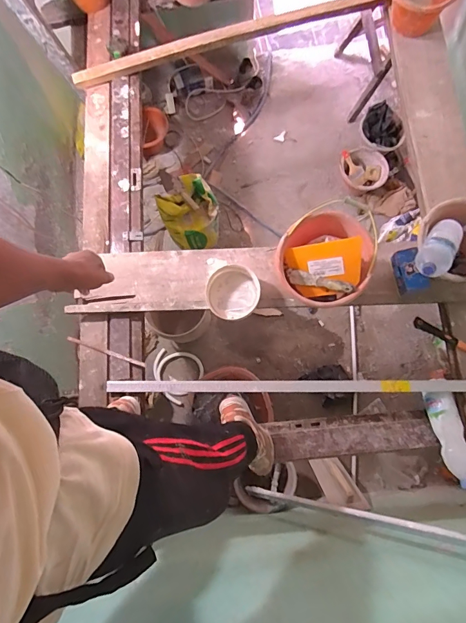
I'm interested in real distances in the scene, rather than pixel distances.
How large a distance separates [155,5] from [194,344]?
1.542 m

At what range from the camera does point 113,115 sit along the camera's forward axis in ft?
5.020

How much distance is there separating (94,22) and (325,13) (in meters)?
0.937

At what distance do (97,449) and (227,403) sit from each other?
75.8 centimetres

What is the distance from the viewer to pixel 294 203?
2.314m

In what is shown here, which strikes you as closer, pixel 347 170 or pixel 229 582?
pixel 229 582

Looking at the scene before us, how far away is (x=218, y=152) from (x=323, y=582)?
2.154 metres

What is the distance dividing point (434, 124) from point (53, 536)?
65.08 inches

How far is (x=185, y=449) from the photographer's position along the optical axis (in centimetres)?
67.8

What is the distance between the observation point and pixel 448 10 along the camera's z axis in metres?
1.859

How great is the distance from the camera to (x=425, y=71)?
1.464 m

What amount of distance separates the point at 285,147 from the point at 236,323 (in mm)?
1101

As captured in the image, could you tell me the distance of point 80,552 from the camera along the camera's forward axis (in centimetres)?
40.5

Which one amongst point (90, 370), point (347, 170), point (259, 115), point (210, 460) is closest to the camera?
point (210, 460)

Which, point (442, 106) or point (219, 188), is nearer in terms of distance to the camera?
point (442, 106)

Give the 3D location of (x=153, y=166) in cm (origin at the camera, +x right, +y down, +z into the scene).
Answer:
(-45.9, -82.6, 224.2)

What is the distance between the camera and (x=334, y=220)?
1.137m

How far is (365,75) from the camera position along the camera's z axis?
2361 millimetres

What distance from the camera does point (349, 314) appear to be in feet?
6.768

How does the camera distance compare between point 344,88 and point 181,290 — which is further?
point 344,88

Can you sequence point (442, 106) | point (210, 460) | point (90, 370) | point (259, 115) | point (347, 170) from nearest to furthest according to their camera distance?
point (210, 460) < point (90, 370) < point (442, 106) < point (347, 170) < point (259, 115)

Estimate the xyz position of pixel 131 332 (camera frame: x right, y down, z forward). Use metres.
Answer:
(-0.347, 0.074, 1.317)

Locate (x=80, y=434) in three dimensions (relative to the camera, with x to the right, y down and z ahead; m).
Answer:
(-0.181, 0.146, 0.451)
